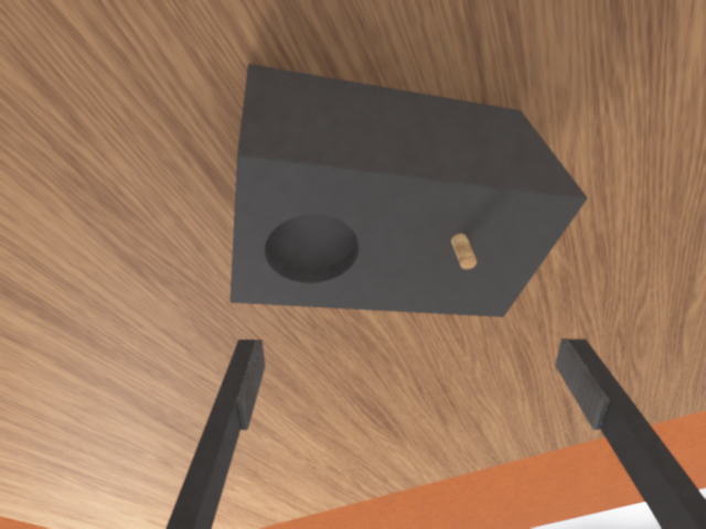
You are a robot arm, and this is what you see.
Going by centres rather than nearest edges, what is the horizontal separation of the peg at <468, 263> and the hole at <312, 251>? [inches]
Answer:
2
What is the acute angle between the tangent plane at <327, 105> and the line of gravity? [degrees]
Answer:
0
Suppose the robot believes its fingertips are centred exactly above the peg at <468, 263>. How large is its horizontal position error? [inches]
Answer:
1
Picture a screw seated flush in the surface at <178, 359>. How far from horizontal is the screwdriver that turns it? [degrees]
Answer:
90
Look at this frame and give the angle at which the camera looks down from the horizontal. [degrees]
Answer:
44
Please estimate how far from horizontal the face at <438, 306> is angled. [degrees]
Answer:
0
